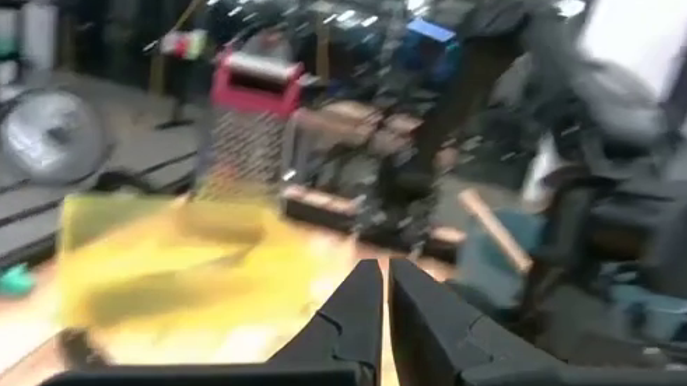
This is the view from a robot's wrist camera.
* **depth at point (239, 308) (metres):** 0.5
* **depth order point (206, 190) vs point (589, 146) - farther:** point (206, 190)
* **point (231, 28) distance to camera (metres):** 4.7
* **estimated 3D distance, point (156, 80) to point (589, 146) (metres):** 5.2
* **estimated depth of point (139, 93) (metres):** 5.0
